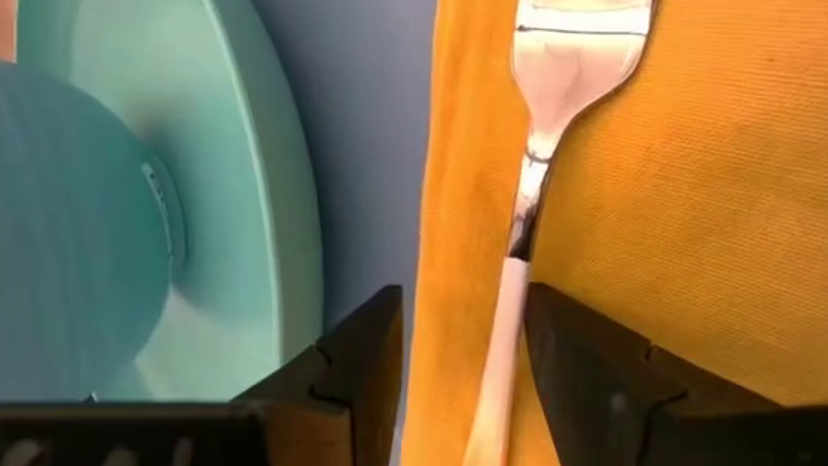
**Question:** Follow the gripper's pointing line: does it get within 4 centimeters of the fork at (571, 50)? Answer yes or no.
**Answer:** No.

